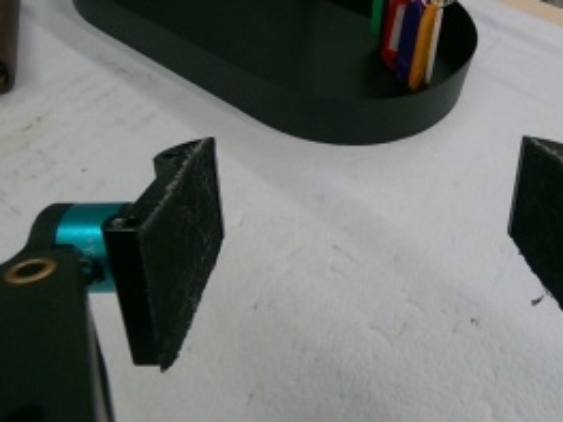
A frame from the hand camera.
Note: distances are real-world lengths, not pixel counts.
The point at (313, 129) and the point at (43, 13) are 8.4 inches apart.
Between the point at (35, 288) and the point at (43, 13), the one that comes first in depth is the point at (35, 288).
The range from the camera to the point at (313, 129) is 9.2 inches.
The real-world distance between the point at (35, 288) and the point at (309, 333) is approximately 4.7 inches.
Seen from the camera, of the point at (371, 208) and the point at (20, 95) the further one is the point at (20, 95).
